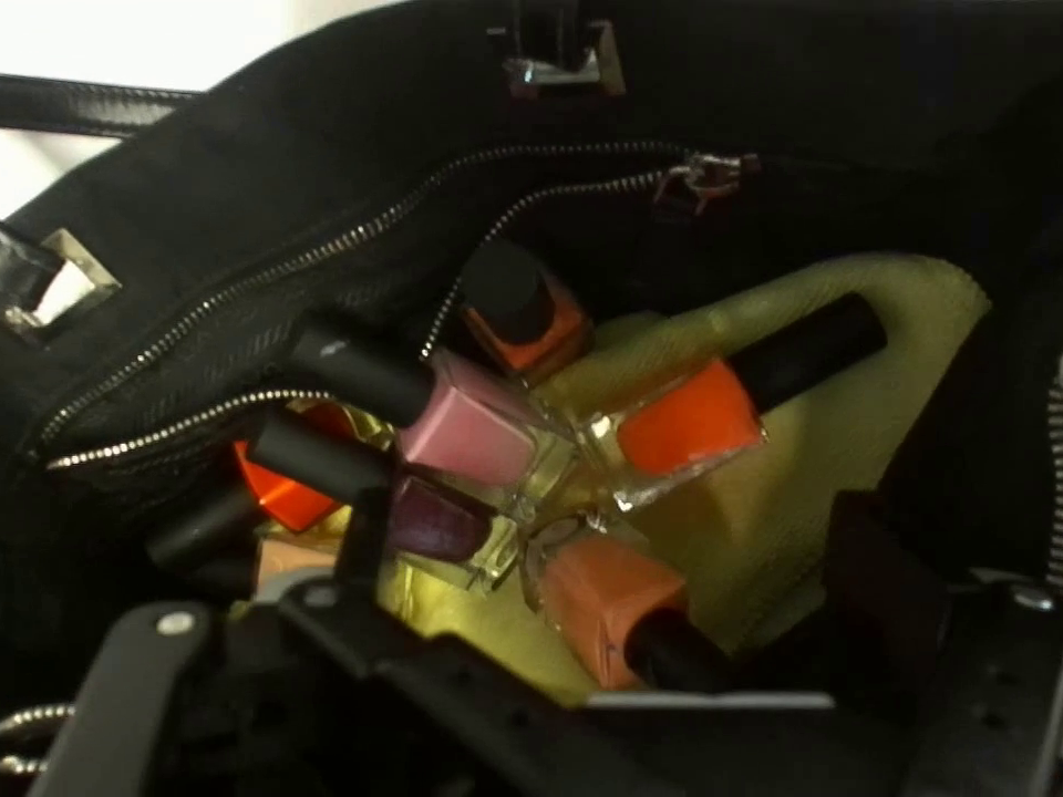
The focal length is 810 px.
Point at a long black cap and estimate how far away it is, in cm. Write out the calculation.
Pixel: (834, 339)
Edge pixels: (744, 386), (876, 314)
Size in the image = √((876 − 744)² + (386 − 314)²) = 150 px
Actual size ≈ 3.7 cm
Distance = focal length × actual size / size in the image = 810 × 3.7 / 150 = 20.0 cm
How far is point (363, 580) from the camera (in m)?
0.124
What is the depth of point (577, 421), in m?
0.230
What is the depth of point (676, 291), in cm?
22.5
